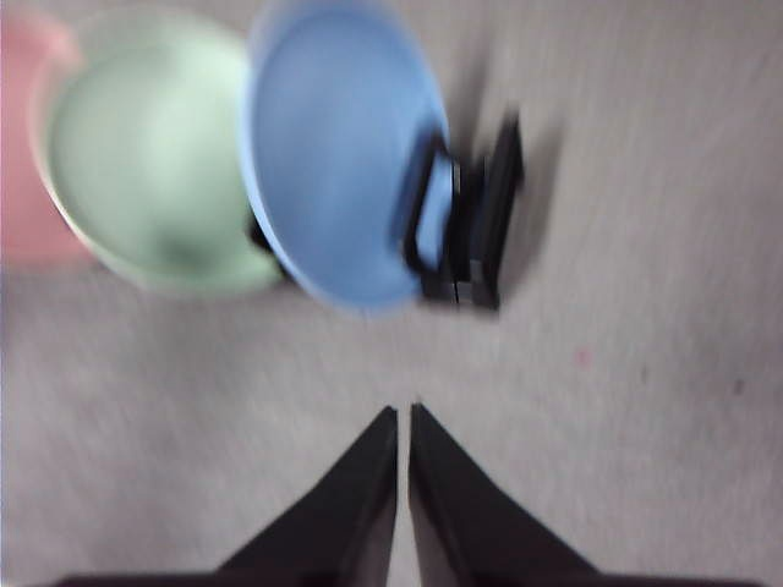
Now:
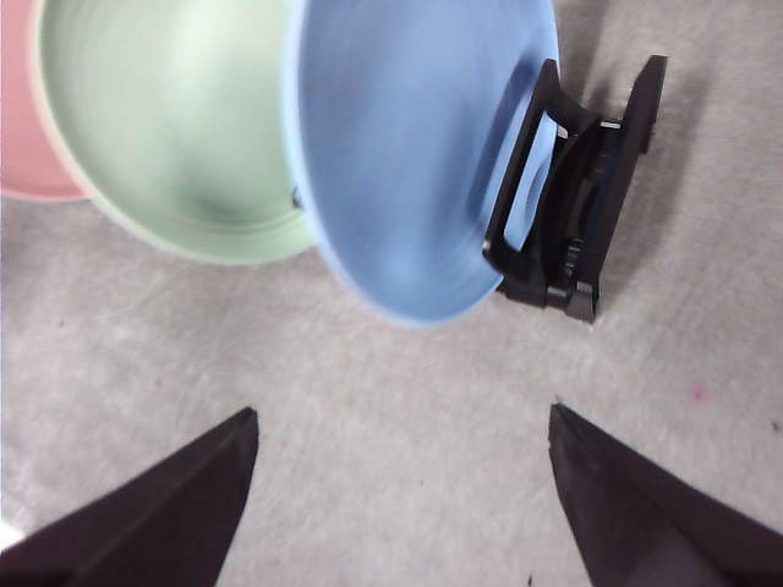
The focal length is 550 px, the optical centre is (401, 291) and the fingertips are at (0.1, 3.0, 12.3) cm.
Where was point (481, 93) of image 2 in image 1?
[390, 154]
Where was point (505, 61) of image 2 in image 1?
[405, 128]
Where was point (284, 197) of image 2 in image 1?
[243, 240]
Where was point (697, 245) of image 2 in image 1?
[567, 247]
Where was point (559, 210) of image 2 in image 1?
[460, 227]
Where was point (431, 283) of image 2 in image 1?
[362, 279]
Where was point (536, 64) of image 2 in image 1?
[428, 128]
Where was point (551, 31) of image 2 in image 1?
[437, 104]
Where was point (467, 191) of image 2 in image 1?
[386, 220]
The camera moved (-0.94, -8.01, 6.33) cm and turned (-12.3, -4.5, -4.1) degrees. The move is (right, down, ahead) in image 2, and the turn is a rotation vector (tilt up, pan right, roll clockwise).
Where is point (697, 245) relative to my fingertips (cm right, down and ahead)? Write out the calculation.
In image 1: (567, 247)
Lens distortion: small
With the camera's turn undone = (567, 247) rotated by (12.3, 4.5, 4.1) degrees = (631, 136)
Parallax in y = 136 - 245 = -109 px
Pixels from centre = 136 - 291 = -155 px
Depth = (focal length * move down - pixels from centre * move ahead) / parallax = (550 * (-8.01) - (-155) * 6.33) / (-109) = (-4405.5 - (-981.15)) / (-109) = -3424.35 / (-109) = 31.4 cm
Right of the camera ~ 16.7 cm
Down from the camera ~ -2.7 cm
Offset = (right, down, depth) - fingertips = (16.7, -2.7, 31.4) - (0.1, 3.0, 12.3) = (16.6, -5.7, 19.1) cm
Is that point where the fingertips would close? no
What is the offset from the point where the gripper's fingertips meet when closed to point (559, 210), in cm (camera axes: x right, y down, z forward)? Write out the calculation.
In image 1: (460, 227)
Lens distortion: small
With the camera's turn undone = (460, 227) rotated by (12.3, 4.5, 4.1) degrees = (517, 107)
Parallax in y = 107 - 210 = -103 px
Pixels from centre = 107 - 291 = -184 px
Depth = (focal length * move down - pixels from centre * move ahead) / parallax = (550 * (-8.01) - (-184) * 6.33) / (-103) = (-4405.5 - (-1164.72)) / (-103) = -3240.78 / (-103) = 31.5 cm
Right of the camera = (x - centre x) * depth / focal length = (559 - 401) * 31.5 / 550 = 9.0 cm
Down from the camera = (y - centre y) * depth / focal length = (210 - 291) * 31.5 / 550 = -4.6 cm
Offset = (right, down, depth) - fingertips = (9.0, -4.6, 31.5) - (0.1, 3.0, 12.3) = (8.9, -7.6, 19.2) cm
Is that point where the fingertips would close? no
